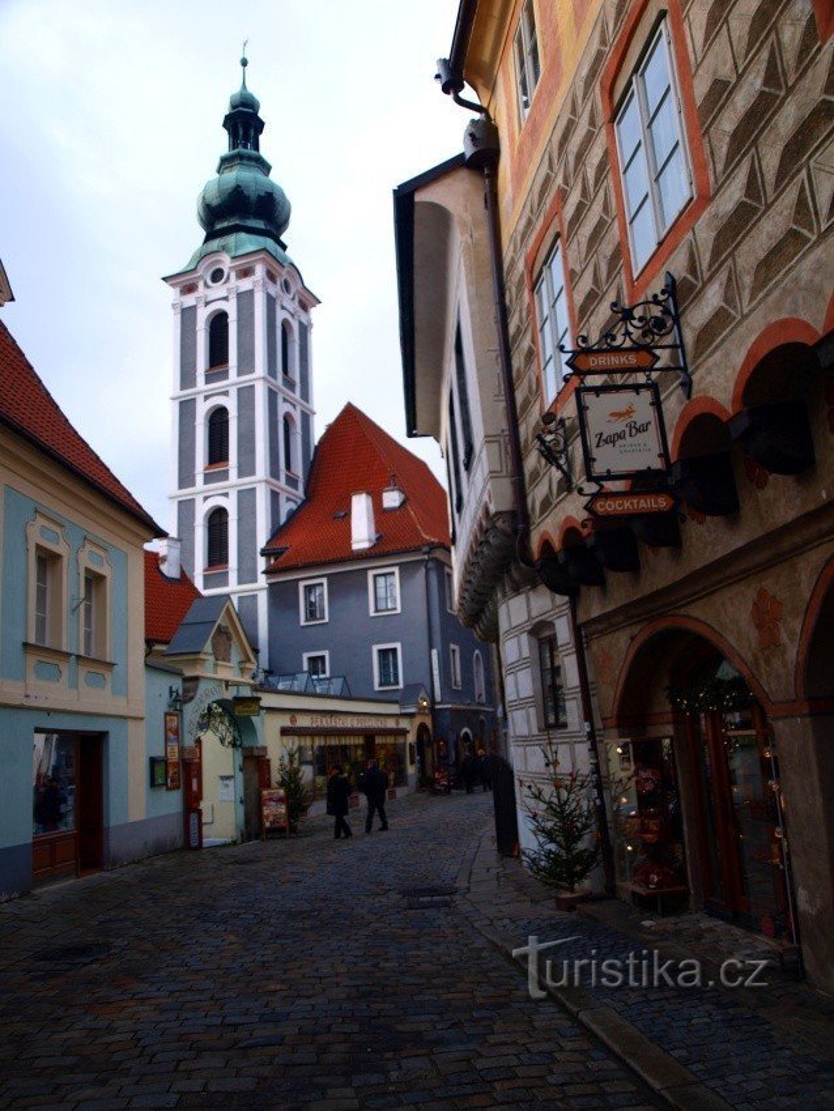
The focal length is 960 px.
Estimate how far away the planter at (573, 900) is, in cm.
1003.9
